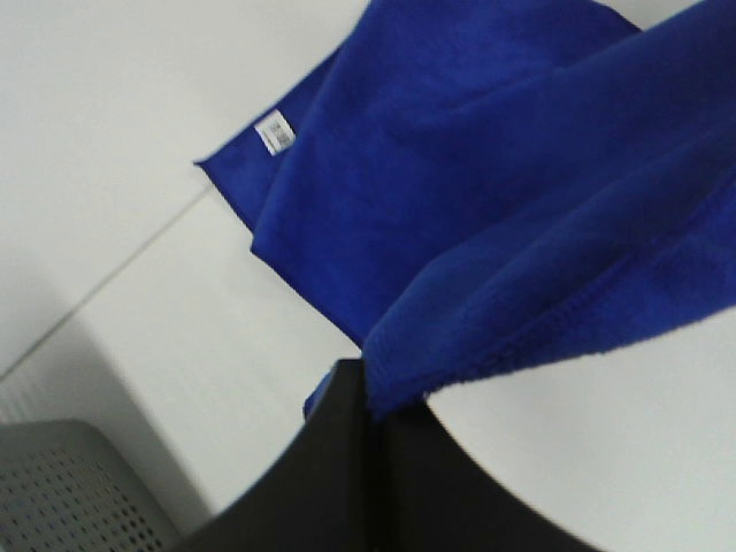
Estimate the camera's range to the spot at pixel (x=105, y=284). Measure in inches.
About 19.5 inches.

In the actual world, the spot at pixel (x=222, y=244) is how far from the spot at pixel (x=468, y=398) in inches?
About 9.2 inches.

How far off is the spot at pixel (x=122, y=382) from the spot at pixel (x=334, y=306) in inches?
About 7.6 inches.

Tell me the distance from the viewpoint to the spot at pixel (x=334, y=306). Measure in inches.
About 16.8 inches.

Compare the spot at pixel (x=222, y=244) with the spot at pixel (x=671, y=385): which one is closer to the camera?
The spot at pixel (x=671, y=385).

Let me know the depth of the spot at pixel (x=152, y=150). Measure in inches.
About 20.0 inches.

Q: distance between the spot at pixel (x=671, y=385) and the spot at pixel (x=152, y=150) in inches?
About 17.7 inches.

